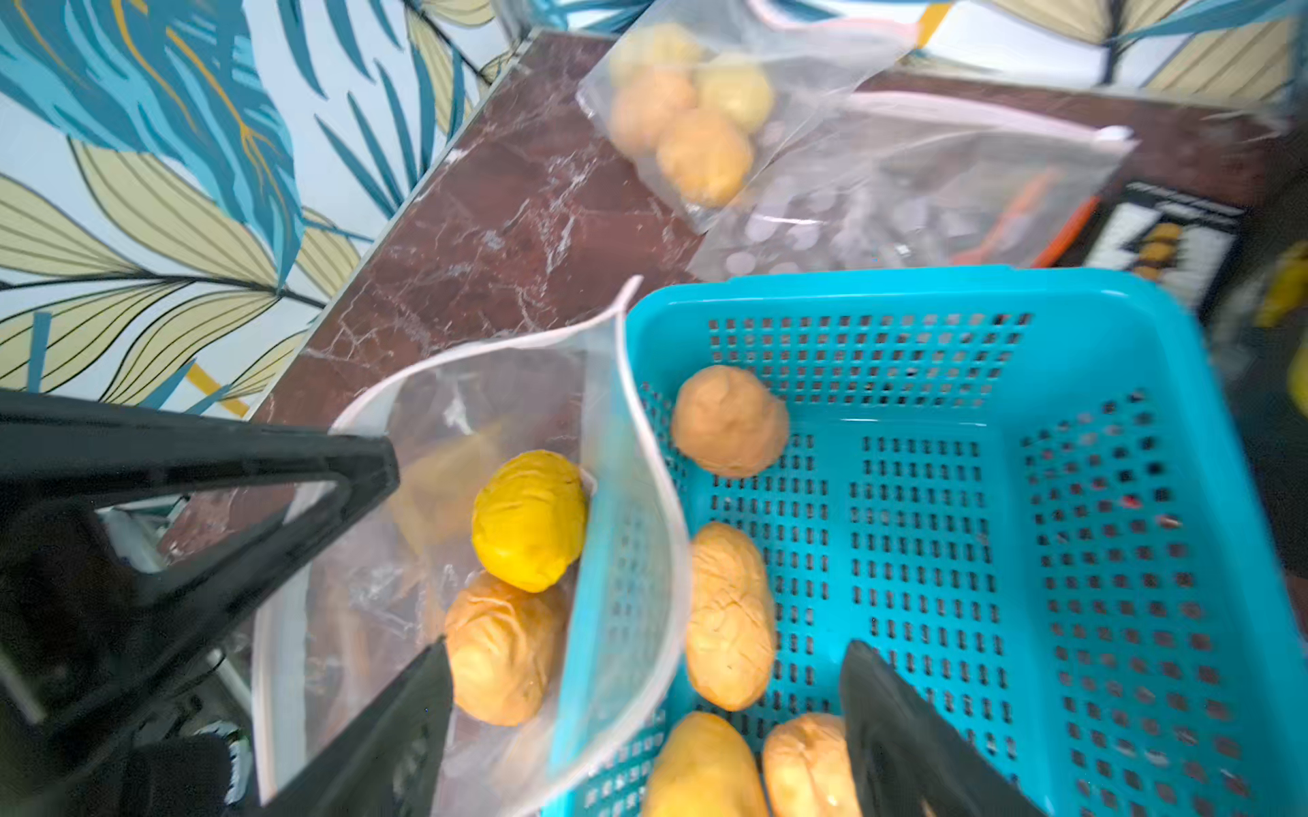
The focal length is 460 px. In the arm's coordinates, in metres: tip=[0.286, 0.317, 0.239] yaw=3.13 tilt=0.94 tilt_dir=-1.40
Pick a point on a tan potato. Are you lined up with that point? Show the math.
Tan potato: pixel (729, 634)
Spot straight below the gripper: (718, 655)
Gap right in the image ≈ 0.006 m
Gap up in the image ≈ 0.009 m
Image right, in the arm's axes = (cos(yaw), sin(yaw)) = (cos(3.13), sin(3.13)) = (-1.000, 0.012)
Image up, in the arm's axes = (-sin(yaw), cos(yaw)) = (-0.012, -1.000)
Move = gap right × image right + gap up × image up = 0.006 × (-1.000, 0.012) + 0.009 × (-0.012, -1.000) = (-0.006, -0.009) m
Target = tip + move = (0.286, 0.317) + (-0.006, -0.009) = (0.280, 0.308) m
Distance to move = √((-0.006)² + (-0.009)²) = 0.011 m
Lined up (within 0.02 m)? 0.011 < 0.02, so yes
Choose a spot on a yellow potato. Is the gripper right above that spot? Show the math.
Yellow potato: pixel (729, 418)
Spot straight below the gripper: (718, 655)
Gap right in the image ≈ 0.015 m
Gap up in the image ≈ 0.115 m
Image right, in the arm's axes = (cos(yaw), sin(yaw)) = (cos(3.13), sin(3.13)) = (-1.000, 0.012)
Image up, in the arm's axes = (-sin(yaw), cos(yaw)) = (-0.012, -1.000)
Move = gap right × image right + gap up × image up = 0.015 × (-1.000, 0.012) + 0.115 × (-0.012, -1.000) = (-0.016, -0.115) m
Target = tip + move = (0.286, 0.317) + (-0.016, -0.115) = (0.270, 0.202) m
Distance to move = √((-0.016)² + (-0.115)²) = 0.116 m
Lined up (within 0.02 m)? 0.116 ≥ 0.02, so no
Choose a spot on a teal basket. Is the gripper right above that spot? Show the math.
Teal basket: pixel (1001, 515)
Spot straight below the gripper: (718, 655)
Gap right in the image ≈ 0.171 m
Gap up in the image ≈ 0.072 m
Image right, in the arm's axes = (cos(yaw), sin(yaw)) = (cos(3.13), sin(3.13)) = (-1.000, 0.012)
Image up, in the arm's axes = (-sin(yaw), cos(yaw)) = (-0.012, -1.000)
Move = gap right × image right + gap up × image up = 0.171 × (-1.000, 0.012) + 0.072 × (-0.012, -1.000) = (-0.172, -0.070) m
Target = tip + move = (0.286, 0.317) + (-0.172, -0.070) = (0.114, 0.247) m
Distance to move = √((-0.172)² + (-0.070)²) = 0.186 m
Lined up (within 0.02 m)? 0.186 ≥ 0.02, so no
